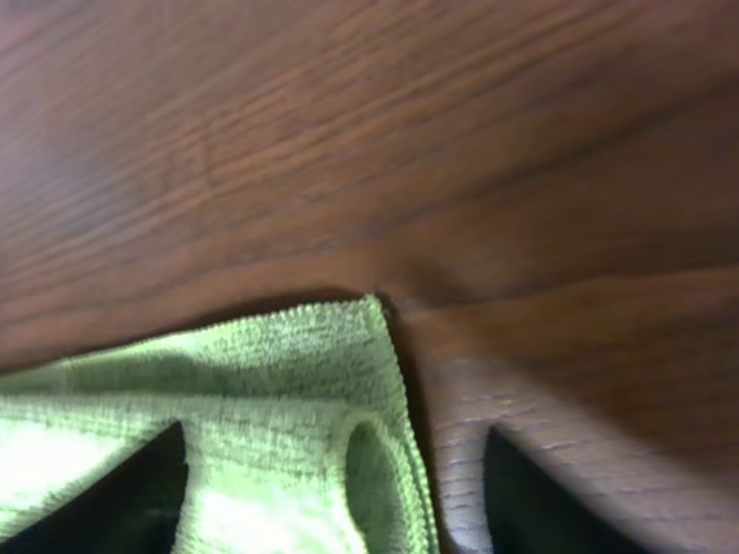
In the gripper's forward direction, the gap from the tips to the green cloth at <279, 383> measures 6 centimeters.
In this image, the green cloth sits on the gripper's left.
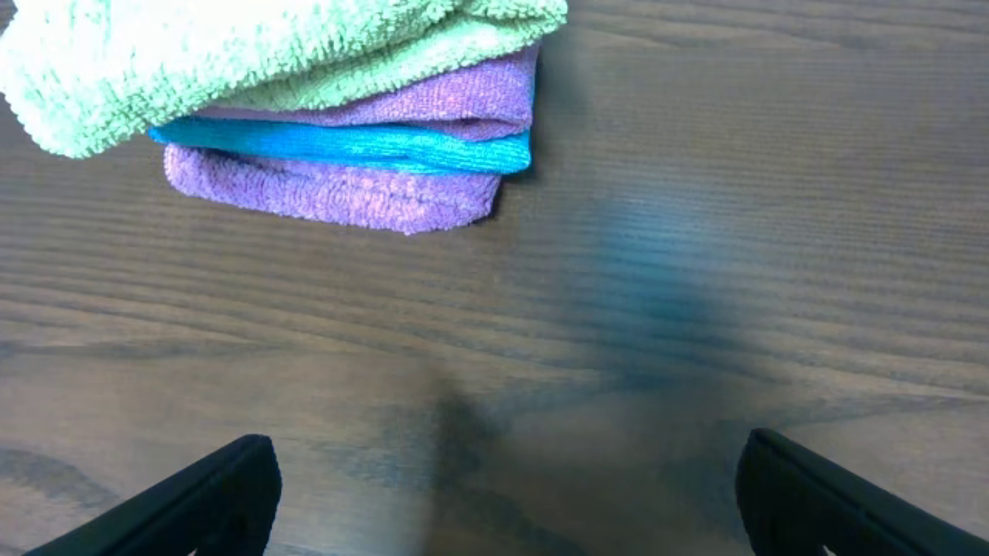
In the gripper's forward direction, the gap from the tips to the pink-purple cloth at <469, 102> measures 11 centimeters.
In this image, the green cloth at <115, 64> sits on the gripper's left.
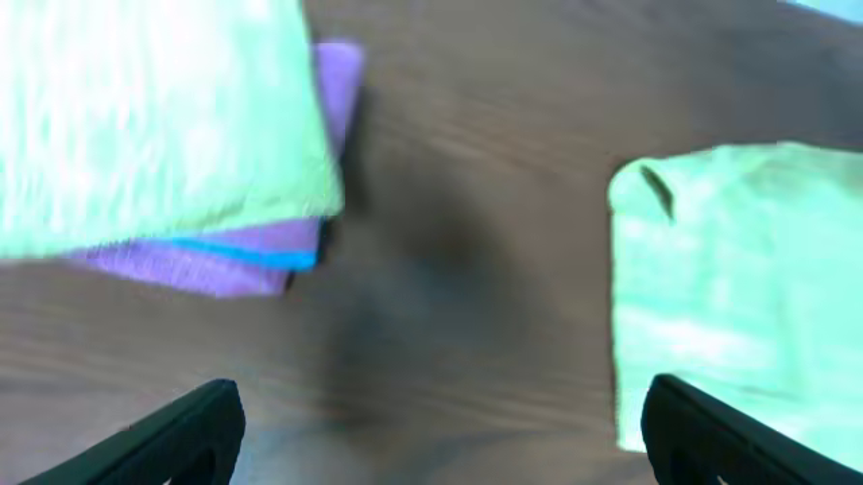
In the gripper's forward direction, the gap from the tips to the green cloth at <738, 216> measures 27 centimeters.
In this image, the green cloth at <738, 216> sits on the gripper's right.
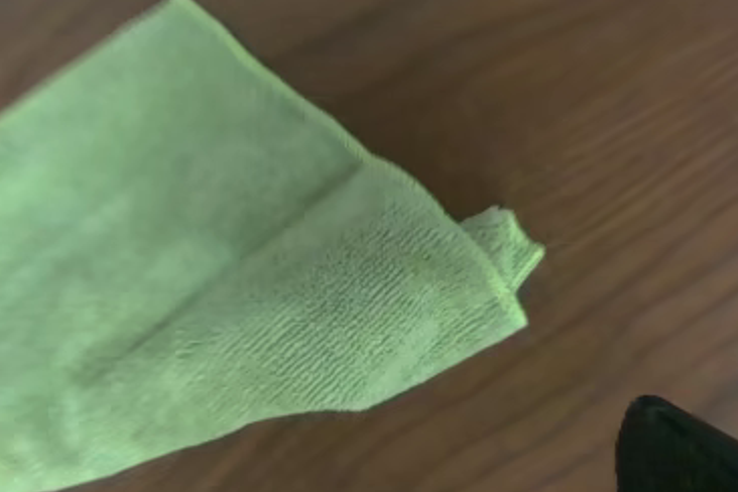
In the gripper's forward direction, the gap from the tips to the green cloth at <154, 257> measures 14 centimeters.
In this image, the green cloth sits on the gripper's left.
